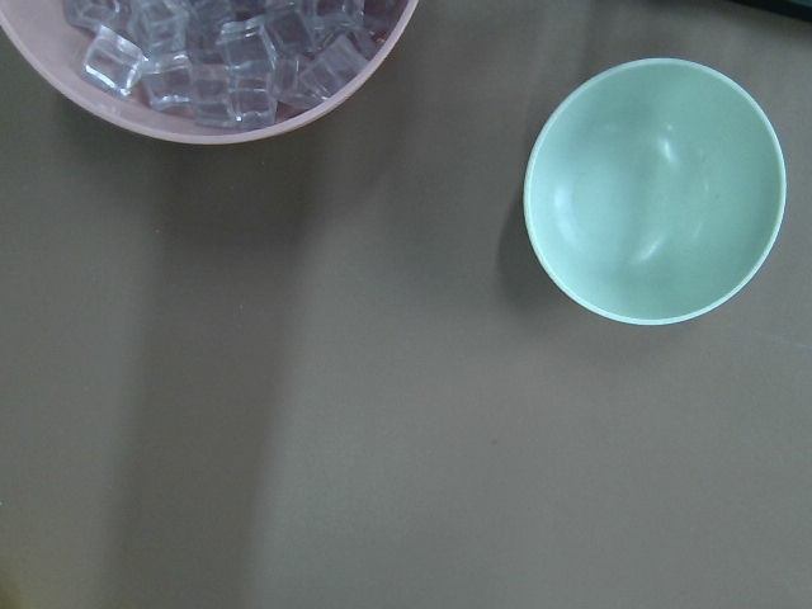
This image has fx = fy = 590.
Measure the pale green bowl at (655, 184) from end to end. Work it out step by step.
Actual size ≈ 13.8 cm
Edge pixels: (654, 58), (654, 324)
Apparent size = 324 - 58 = 266 px
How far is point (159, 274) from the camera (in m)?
0.357
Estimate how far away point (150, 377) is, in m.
0.364
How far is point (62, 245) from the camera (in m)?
0.354
